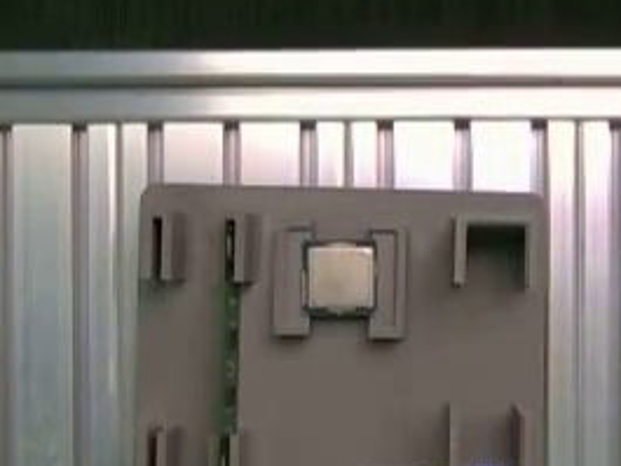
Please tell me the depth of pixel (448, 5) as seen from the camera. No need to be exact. ~130 cm.
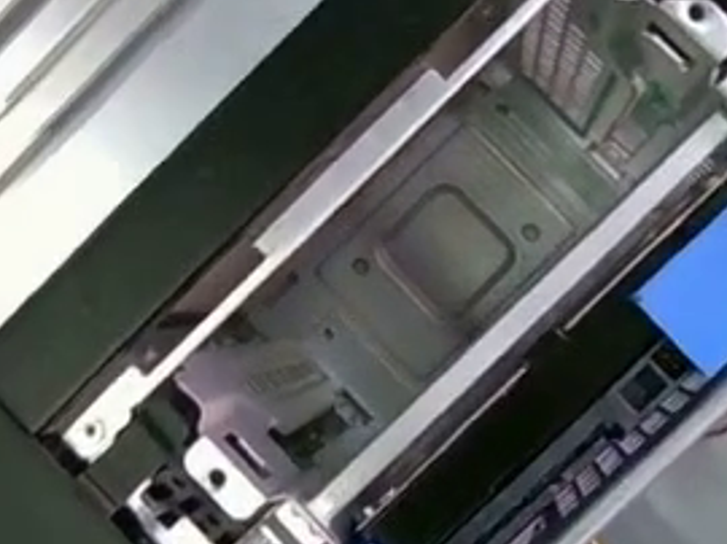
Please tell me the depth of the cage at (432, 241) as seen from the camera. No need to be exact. ~35 cm.
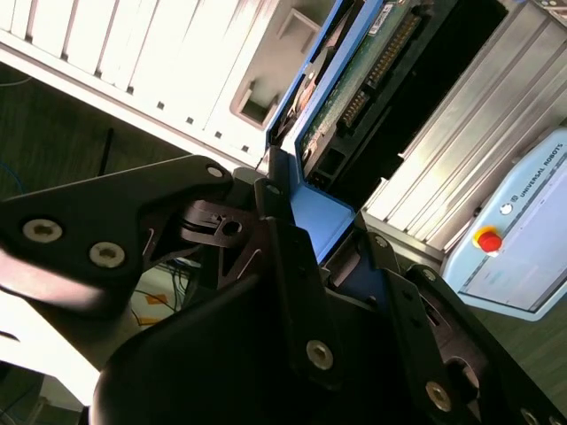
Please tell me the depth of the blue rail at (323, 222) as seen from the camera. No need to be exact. ~13 cm.
